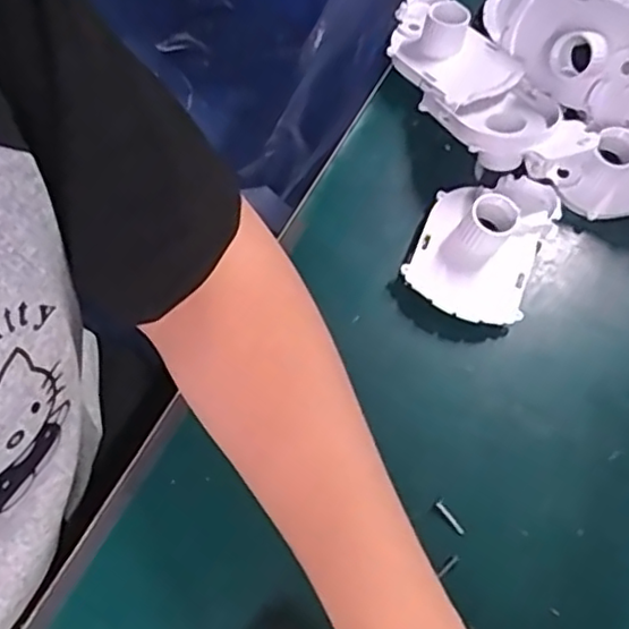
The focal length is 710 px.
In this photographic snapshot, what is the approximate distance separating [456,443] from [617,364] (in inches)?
4.30

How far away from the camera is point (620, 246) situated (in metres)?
0.450

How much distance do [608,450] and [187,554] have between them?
0.750ft

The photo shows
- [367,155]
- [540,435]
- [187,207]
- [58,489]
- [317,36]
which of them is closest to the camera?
[187,207]

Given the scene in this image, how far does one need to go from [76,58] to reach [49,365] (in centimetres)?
11.9

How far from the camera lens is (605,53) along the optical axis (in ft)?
1.385

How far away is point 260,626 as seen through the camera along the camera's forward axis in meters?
0.340

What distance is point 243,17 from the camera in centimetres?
92.0

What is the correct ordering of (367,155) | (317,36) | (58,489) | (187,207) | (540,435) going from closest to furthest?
(187,207) → (58,489) → (540,435) → (367,155) → (317,36)

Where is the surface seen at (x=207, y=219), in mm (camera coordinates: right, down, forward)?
(-47, -42, 309)

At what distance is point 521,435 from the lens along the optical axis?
0.391 m

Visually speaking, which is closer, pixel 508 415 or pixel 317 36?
pixel 508 415

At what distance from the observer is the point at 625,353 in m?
0.418

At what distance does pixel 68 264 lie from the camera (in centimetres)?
29.0

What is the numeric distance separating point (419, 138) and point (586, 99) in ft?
0.333

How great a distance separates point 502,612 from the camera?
35.6cm

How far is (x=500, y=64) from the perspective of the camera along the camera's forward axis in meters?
0.459

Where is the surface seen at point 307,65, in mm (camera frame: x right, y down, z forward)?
(-8, -282, 795)

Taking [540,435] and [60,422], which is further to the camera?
[540,435]

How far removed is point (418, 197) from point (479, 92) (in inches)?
2.90

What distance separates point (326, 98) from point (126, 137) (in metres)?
0.511

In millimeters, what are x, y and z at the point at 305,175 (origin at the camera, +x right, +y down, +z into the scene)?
(-10, -154, 778)

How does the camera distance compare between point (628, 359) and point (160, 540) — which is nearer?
point (160, 540)
